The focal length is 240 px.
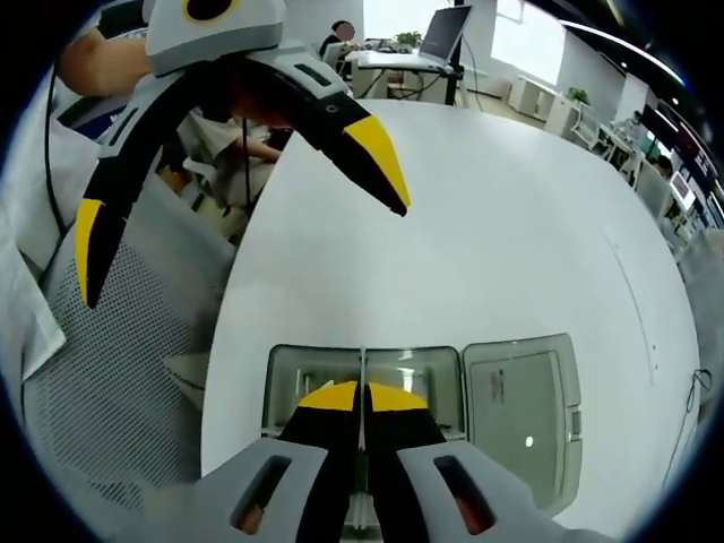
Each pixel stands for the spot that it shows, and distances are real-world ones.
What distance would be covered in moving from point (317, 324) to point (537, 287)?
225 millimetres

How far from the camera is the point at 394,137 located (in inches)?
14.49

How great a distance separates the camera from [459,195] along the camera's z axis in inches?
11.00

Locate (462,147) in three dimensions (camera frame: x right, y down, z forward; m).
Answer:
(0.176, -0.230, 0.356)

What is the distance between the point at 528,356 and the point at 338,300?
164mm

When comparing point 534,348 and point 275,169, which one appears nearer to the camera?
point 534,348

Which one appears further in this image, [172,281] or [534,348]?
[172,281]

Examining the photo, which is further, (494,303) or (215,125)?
(215,125)

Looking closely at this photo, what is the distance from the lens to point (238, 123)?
57.3 cm

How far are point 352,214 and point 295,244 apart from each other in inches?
2.80

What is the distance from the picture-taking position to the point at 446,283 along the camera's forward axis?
0.21m

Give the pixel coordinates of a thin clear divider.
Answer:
(362, 364)

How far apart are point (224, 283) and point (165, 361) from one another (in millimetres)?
105

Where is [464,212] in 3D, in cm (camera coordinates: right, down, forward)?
(12.2, -7.7, 26.2)

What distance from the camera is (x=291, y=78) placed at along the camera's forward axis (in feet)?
0.28

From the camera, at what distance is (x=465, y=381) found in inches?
5.05

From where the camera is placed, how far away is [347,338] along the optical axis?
0.606ft

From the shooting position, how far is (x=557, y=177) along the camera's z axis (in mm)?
334
